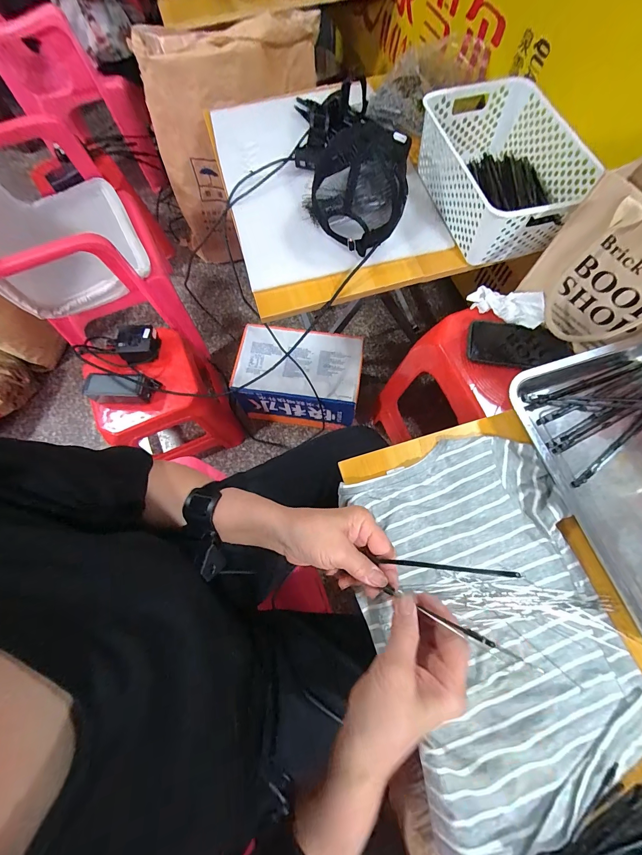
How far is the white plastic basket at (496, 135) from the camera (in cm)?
58.9
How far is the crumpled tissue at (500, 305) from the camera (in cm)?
57.5
